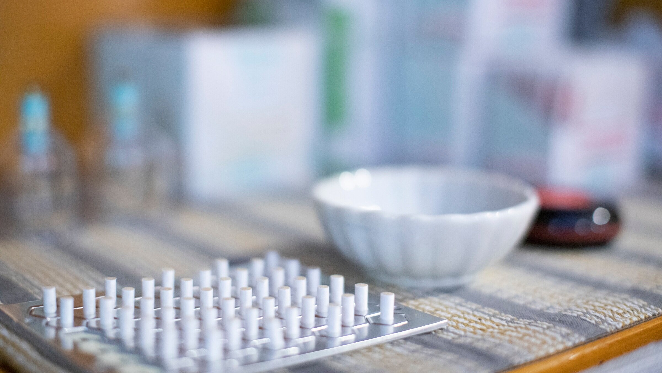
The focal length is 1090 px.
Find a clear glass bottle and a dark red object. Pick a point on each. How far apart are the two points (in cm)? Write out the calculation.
Clear glass bottle: at (131, 160), depth ≈ 74.0 cm
Dark red object: at (573, 219), depth ≈ 62.5 cm
Gap across the image ≈ 27.6 cm
Depth gap = 74.0 − 62.5 = 11.5 cm
Total distance = √(gap across the image² + depth gap²) = √(27.6² + 11.5²) = 29.9 cm
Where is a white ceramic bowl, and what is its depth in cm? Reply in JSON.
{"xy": [424, 222], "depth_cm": 53.0}
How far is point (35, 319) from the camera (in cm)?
49.9
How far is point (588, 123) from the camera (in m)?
0.763
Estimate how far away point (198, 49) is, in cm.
73.2
